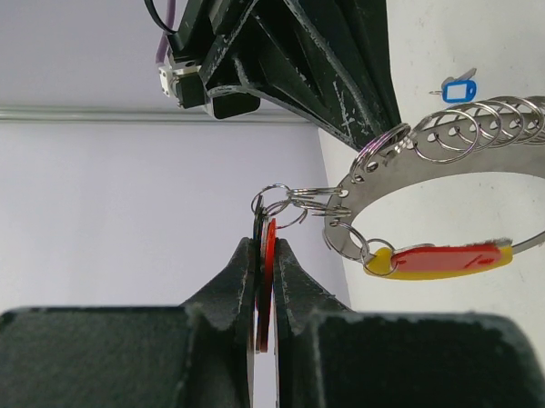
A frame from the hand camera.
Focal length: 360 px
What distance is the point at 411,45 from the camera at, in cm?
47.5
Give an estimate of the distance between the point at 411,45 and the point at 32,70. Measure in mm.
757
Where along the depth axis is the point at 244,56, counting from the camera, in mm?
180
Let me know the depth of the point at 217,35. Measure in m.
0.174
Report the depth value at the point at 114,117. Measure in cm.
88.0
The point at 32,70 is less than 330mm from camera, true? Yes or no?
no
